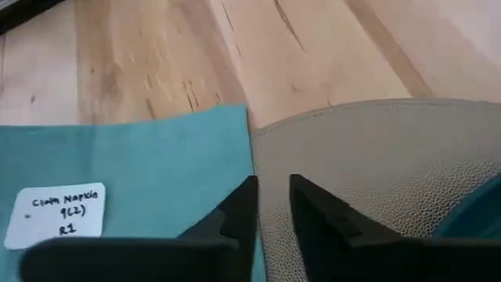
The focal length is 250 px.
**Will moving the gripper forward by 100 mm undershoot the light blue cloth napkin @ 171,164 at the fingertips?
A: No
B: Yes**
A: No

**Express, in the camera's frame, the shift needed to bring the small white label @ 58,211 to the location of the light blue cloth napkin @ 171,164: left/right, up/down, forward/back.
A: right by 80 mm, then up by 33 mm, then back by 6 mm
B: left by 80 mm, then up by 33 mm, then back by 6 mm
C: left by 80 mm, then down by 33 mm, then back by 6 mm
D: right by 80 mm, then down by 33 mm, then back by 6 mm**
A: right by 80 mm, then up by 33 mm, then back by 6 mm

